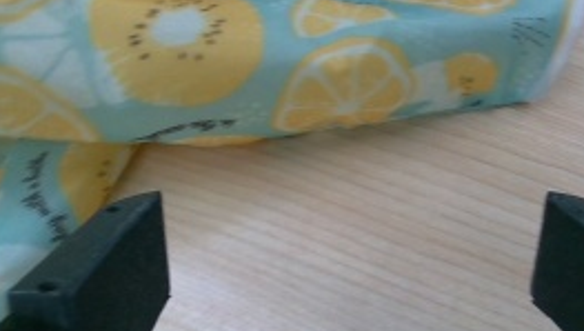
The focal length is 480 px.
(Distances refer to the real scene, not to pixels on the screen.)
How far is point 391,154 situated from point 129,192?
99 millimetres

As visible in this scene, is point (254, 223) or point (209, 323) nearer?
point (209, 323)

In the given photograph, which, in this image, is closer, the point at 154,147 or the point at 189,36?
the point at 189,36

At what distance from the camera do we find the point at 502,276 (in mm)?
149

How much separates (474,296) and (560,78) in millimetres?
111

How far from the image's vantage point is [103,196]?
0.583ft

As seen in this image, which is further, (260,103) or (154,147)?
(154,147)

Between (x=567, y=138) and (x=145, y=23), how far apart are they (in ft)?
0.523

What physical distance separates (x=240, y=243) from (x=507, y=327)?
8.8 cm

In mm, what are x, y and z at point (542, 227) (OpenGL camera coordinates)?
(49, -12, -93)

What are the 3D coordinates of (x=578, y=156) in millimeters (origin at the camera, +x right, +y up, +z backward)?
(107, 3, -176)

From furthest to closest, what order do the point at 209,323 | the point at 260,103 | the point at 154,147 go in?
the point at 154,147 → the point at 260,103 → the point at 209,323

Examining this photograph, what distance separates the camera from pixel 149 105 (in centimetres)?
16.4

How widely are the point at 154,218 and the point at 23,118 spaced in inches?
3.87

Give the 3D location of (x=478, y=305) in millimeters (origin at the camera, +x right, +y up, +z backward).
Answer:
(57, -43, -144)

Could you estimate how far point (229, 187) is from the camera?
0.585 feet

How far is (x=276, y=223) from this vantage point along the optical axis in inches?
6.60

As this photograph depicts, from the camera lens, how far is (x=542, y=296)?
0.093m

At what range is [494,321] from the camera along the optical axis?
5.54 inches

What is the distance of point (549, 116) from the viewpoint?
189 millimetres

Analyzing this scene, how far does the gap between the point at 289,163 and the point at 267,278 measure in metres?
0.047

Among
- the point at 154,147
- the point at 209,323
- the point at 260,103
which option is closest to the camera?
the point at 209,323

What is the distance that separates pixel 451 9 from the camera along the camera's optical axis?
0.178 m
